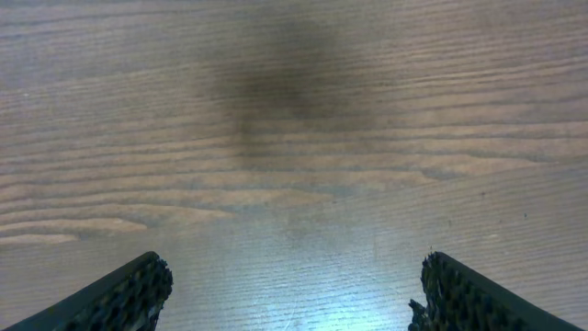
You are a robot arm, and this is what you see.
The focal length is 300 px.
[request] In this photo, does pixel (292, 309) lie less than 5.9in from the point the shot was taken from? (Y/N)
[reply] N
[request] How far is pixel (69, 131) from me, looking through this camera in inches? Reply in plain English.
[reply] Somewhere near 10.4in.
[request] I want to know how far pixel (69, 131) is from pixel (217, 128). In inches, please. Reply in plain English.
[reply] About 5.2in, straight-line.
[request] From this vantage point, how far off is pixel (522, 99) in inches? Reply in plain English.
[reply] Roughly 10.3in from the viewpoint.
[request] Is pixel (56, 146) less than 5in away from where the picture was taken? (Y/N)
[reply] N
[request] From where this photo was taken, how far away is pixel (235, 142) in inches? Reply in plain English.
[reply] Maybe 10.3in.
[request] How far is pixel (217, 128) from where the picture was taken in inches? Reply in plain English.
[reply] Around 10.3in.
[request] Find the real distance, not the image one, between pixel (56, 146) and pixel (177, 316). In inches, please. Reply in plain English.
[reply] That's roughly 7.2in.
